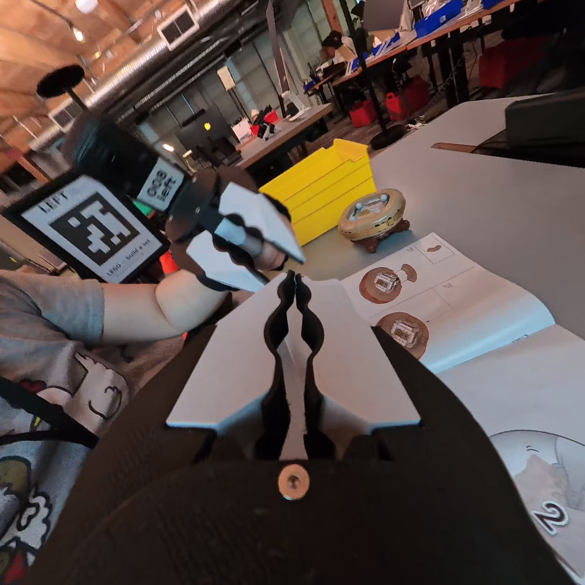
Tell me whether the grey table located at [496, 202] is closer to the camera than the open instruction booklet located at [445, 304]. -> no
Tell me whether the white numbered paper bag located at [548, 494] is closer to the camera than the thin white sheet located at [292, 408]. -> yes
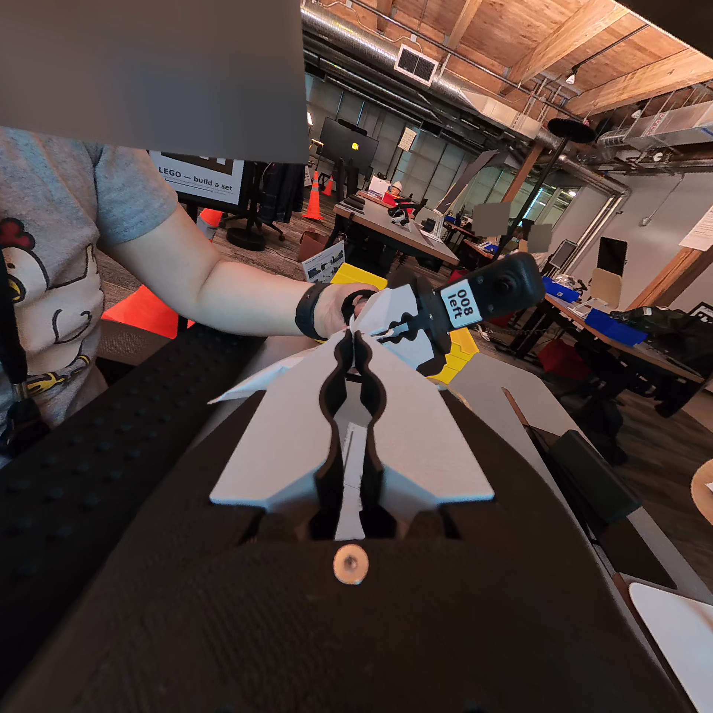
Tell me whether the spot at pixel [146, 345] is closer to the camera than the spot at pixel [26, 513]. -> no
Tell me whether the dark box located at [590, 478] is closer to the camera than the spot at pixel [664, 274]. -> yes
